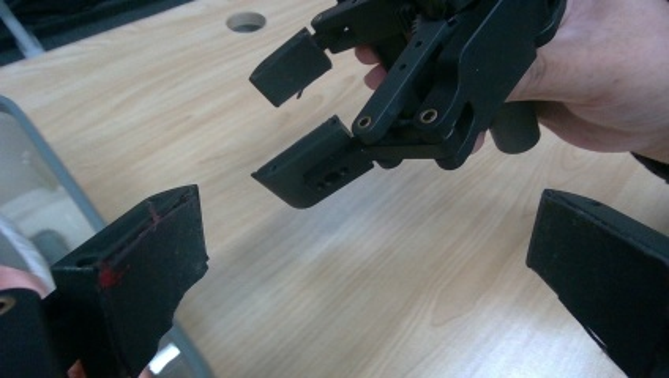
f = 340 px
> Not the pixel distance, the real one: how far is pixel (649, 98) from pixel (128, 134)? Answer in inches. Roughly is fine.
14 inches
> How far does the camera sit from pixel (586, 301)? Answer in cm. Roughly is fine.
7 centimetres
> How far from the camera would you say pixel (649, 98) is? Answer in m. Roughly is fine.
0.13 metres
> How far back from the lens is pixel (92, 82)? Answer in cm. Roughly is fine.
35 centimetres
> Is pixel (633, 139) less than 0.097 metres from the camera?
No
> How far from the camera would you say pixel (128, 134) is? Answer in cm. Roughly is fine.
32 centimetres
